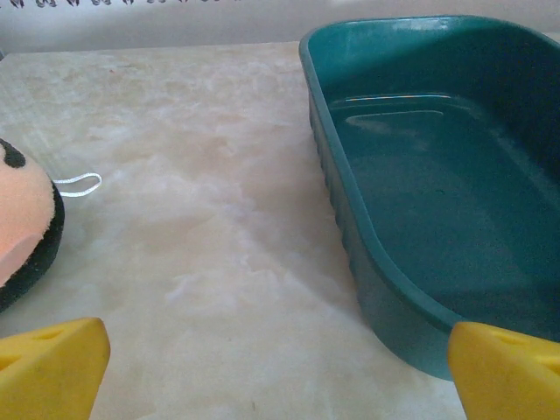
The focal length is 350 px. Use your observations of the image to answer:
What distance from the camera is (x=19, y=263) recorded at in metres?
0.138

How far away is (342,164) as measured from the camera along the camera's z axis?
143 mm

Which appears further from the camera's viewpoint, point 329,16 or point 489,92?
point 329,16

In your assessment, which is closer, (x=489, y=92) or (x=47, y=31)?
(x=489, y=92)

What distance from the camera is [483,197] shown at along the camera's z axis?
0.215 metres

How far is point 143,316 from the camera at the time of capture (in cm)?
17.0

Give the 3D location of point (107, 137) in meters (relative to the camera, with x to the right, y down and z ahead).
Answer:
(-0.132, -0.059, 0.271)

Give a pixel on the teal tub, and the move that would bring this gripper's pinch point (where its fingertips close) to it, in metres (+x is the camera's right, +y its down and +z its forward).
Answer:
[421,174], offset (0.098, -0.060, 0.137)

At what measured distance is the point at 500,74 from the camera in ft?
0.825

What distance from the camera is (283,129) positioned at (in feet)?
0.894

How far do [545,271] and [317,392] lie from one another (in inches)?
5.38

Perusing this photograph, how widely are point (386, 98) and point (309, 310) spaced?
197 millimetres

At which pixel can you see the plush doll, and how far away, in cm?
(22, 227), 13.7 cm

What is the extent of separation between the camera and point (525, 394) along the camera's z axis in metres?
0.067

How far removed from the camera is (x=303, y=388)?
0.481 ft

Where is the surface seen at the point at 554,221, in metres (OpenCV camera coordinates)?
(0.165, 0.005, 0.201)

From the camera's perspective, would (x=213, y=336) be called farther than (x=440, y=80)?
No

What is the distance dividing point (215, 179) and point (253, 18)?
253 millimetres

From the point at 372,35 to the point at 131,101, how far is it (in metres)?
0.210
